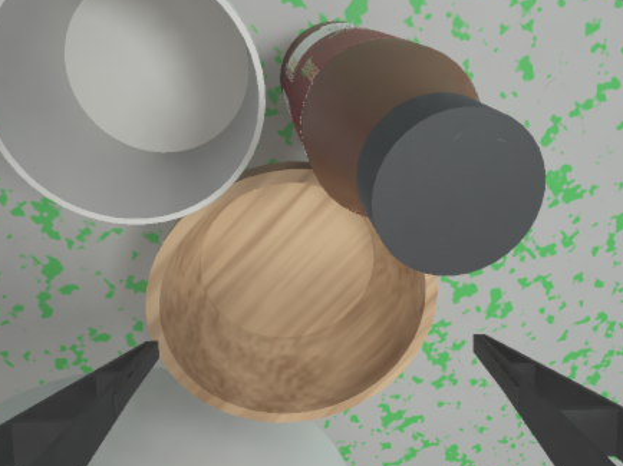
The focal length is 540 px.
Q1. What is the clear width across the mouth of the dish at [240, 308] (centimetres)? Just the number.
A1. 9.8

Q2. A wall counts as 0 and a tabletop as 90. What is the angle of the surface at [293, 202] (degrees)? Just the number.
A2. 90

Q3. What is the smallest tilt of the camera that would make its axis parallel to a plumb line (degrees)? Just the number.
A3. 25

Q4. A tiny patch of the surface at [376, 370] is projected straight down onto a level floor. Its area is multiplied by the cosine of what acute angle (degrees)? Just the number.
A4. 84

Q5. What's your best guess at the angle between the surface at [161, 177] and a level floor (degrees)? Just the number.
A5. 88

